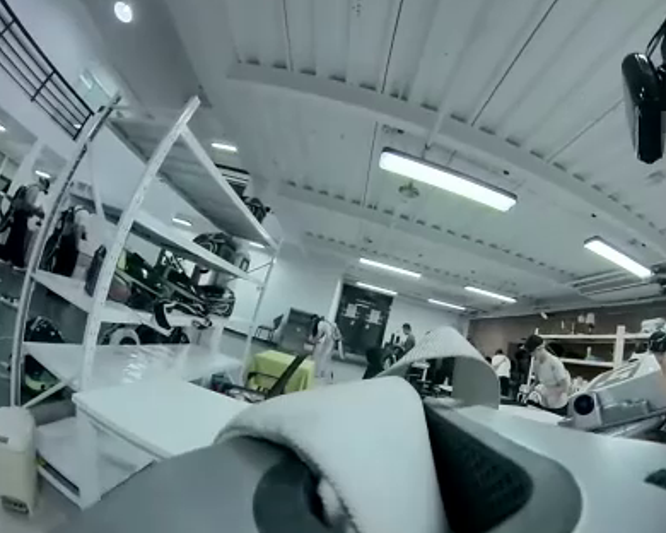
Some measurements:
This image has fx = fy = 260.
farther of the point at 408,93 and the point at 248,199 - the point at 248,199
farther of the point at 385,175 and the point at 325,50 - the point at 385,175
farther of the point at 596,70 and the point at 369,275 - the point at 369,275
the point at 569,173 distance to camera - 156 cm
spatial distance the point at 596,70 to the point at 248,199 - 287 cm
